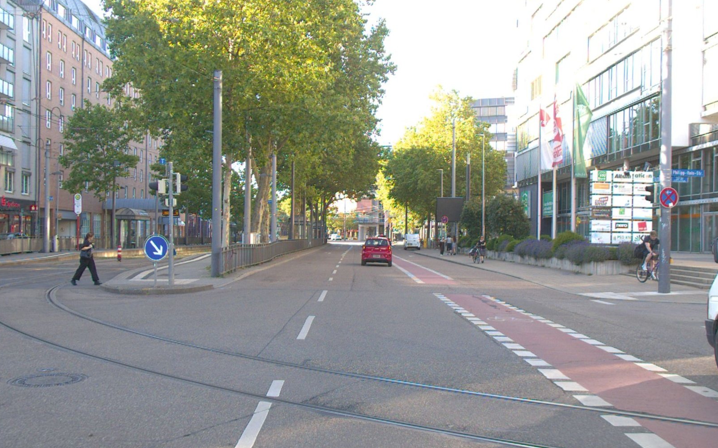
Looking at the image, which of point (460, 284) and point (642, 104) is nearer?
point (460, 284)

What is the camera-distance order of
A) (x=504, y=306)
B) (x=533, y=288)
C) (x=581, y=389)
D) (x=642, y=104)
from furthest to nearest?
1. (x=642, y=104)
2. (x=533, y=288)
3. (x=504, y=306)
4. (x=581, y=389)

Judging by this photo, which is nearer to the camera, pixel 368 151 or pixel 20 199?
pixel 20 199

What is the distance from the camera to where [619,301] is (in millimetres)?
19217

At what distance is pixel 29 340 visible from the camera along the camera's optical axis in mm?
10540

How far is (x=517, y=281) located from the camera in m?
26.8

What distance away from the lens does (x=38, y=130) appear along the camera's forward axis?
7012 centimetres

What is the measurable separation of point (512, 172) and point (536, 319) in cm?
6671

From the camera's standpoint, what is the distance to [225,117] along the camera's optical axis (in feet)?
88.5

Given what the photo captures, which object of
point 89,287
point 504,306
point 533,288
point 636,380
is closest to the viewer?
point 636,380

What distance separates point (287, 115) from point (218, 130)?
3096 millimetres

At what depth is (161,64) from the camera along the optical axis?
2553 cm

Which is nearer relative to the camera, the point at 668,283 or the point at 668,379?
the point at 668,379

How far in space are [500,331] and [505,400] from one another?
199 inches

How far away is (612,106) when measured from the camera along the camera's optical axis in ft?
161

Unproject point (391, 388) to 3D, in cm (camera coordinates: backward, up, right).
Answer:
(-732, -160, 33)

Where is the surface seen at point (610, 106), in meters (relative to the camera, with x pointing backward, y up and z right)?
(-50.33, 7.78, 17.48)

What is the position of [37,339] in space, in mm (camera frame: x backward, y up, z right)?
(-10483, -1601, -4651)

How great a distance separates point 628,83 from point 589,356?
41445mm

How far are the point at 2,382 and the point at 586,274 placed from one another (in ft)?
82.5

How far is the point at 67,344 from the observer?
10208 millimetres

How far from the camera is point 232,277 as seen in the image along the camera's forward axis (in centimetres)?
2470

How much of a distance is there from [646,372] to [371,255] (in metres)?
28.6
